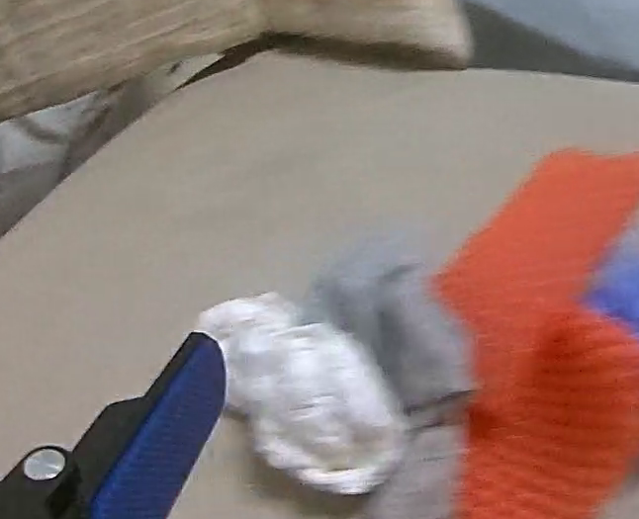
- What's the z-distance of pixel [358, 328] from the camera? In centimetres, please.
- 22.8 cm
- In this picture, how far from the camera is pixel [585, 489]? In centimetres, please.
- 18.0 cm
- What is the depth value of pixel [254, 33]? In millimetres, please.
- 517 mm
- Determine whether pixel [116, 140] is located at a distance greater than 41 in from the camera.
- nope
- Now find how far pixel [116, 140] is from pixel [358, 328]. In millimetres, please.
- 311 mm
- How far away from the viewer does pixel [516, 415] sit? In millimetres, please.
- 205 mm
